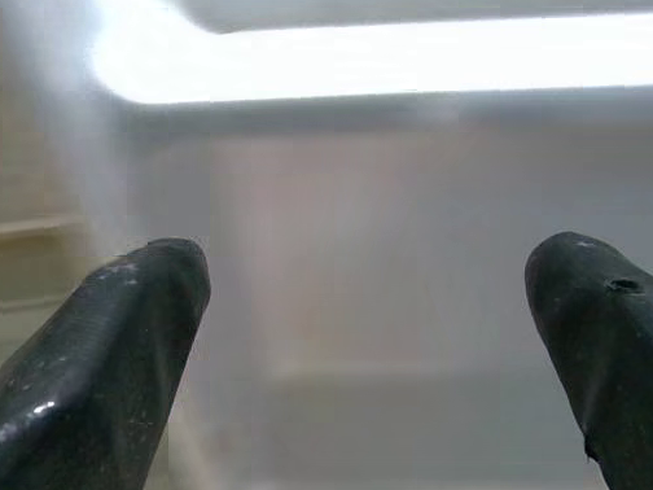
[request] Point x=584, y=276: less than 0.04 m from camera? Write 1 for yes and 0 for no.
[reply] 0
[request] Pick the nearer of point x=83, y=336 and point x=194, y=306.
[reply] point x=83, y=336
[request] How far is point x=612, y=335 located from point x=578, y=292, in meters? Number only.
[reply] 0.011
